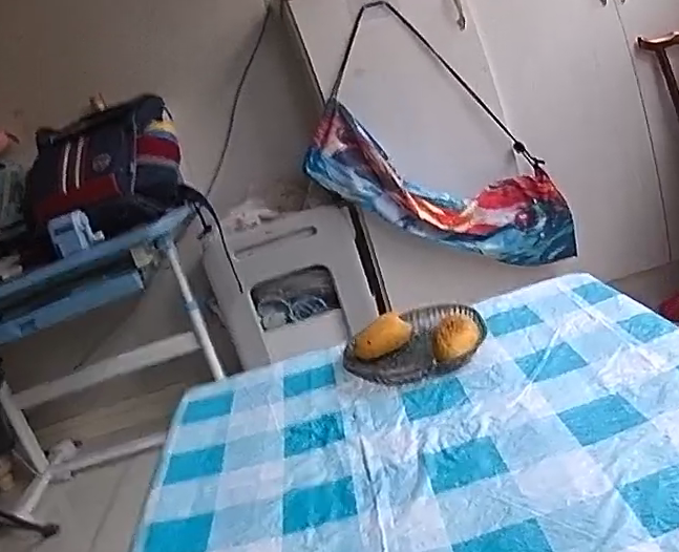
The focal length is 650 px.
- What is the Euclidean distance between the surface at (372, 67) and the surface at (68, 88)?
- 0.80 meters
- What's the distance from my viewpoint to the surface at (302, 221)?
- 1.48 meters
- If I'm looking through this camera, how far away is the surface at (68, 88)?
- 1.59 meters
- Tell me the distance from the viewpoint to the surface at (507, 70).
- 1.45 meters
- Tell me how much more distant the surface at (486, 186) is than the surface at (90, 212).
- 0.29 meters
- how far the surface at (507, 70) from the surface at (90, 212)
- 0.98 meters
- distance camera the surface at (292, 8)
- 1.38 meters
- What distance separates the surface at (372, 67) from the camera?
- 1.42 meters
